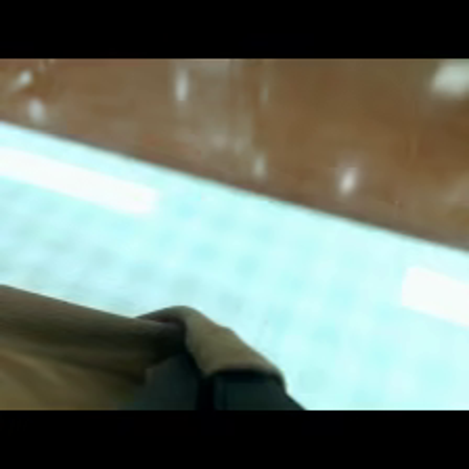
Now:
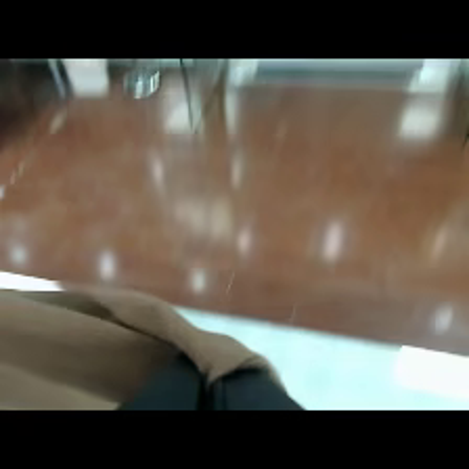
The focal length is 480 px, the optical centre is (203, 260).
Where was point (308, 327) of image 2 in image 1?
[341, 214]
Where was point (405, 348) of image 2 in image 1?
[431, 242]
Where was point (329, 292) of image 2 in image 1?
[365, 184]
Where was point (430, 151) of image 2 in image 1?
out of view
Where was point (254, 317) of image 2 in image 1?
[289, 199]
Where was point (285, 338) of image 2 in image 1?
[318, 221]
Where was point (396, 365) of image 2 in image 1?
[421, 255]
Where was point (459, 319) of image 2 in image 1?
out of view
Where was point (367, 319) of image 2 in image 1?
[399, 212]
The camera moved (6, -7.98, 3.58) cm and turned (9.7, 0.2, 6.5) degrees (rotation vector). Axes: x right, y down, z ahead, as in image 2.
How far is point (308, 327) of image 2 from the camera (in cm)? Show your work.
Same point in image 1: (341, 214)
Lens distortion: small
Without the rotation = (341, 214) rotated by (-9.7, -0.2, -6.5) degrees = (337, 280)
Disparity in y = 280 - 327 = -47 px
Pixels from centre = 280 - 260 = 20 px
Depth = (focal length * move down - pixels from centre * move ahead) / disparity = (480 * (-7.98) - 20 * 3.58) / (-47) = (-3830.4 - 71.6) / (-47) = -3902 / (-47) = 83.0 cm
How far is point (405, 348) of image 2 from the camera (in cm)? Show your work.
Same point in image 1: (431, 242)
Lens distortion: small
Without the rotation = (431, 242) rotated by (-9.7, -0.2, -6.5) degrees = (431, 298)
Disparity in y = 298 - 348 = -50 px
Pixels from centre = 298 - 260 = 38 px
Depth = (focal length * move down - pixels from centre * move ahead) / disparity = (480 * (-7.98) - 38 * 3.58) / (-50) = (-3830.4 - 136.04) / (-50) = -3966.44 / (-50) = 79.3 cm
